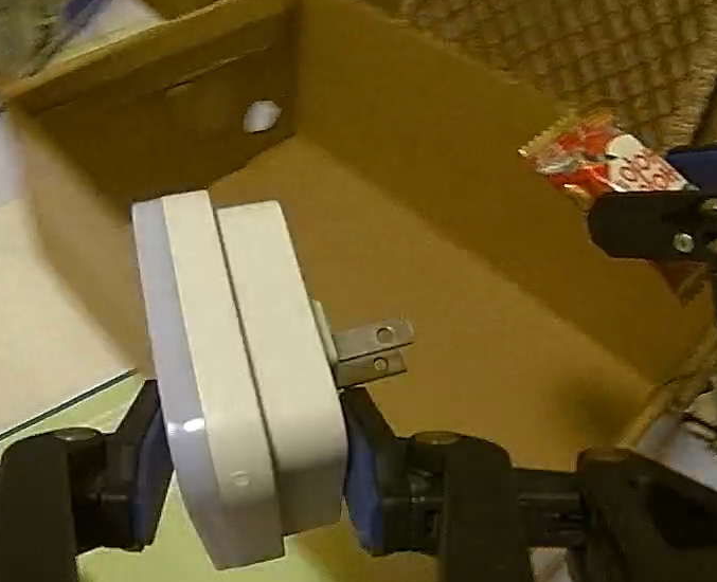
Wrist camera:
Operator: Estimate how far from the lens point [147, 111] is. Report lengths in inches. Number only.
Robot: 17.6
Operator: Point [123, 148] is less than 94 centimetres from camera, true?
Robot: yes
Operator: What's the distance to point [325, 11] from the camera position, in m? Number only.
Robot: 0.475
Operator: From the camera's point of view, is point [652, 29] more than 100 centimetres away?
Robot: no
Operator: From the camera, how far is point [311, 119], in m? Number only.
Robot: 0.547
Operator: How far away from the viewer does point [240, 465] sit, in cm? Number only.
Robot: 11.4
